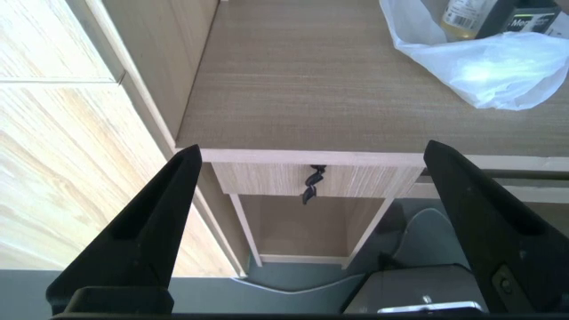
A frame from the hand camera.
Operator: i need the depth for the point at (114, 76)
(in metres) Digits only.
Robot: 0.244
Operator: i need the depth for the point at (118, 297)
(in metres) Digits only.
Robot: 0.066
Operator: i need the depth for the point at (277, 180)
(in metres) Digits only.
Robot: 0.441
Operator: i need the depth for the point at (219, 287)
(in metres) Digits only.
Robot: 0.941
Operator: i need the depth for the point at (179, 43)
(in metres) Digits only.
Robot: 0.353
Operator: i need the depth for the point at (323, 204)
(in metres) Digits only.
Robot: 0.969
